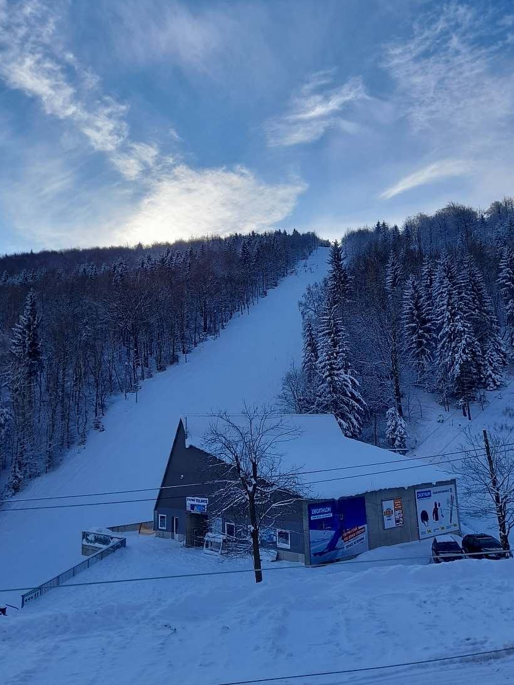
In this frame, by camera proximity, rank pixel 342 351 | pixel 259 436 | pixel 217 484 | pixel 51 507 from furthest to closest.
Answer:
pixel 342 351
pixel 51 507
pixel 217 484
pixel 259 436

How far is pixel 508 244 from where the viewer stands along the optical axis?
71.3m

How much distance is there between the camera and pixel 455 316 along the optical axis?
44310mm

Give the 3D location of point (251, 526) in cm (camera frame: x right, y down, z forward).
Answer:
(-23, 792, 1916)

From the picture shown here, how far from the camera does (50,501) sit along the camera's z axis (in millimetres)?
39579

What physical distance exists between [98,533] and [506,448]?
28.4 metres

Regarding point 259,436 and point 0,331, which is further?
point 0,331

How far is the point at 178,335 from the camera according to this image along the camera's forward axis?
7160cm

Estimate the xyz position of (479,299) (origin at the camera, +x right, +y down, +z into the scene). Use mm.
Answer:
(25761, -4930, 50489)

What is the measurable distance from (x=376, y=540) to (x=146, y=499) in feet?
68.6

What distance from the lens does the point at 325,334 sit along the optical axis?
141 feet

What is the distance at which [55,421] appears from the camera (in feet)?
160

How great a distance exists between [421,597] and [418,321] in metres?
40.7

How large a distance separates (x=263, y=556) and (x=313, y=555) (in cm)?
287

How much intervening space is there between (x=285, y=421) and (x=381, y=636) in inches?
788

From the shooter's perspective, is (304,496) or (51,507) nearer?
(304,496)

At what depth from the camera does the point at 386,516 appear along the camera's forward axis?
950 inches

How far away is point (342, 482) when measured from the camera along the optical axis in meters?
23.8

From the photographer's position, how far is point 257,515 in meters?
22.6

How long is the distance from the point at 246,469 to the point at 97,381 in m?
36.1

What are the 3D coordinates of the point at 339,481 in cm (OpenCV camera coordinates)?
(447, 749, 2387)

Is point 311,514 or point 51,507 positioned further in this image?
point 51,507

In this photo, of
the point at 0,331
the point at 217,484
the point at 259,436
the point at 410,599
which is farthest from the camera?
the point at 0,331
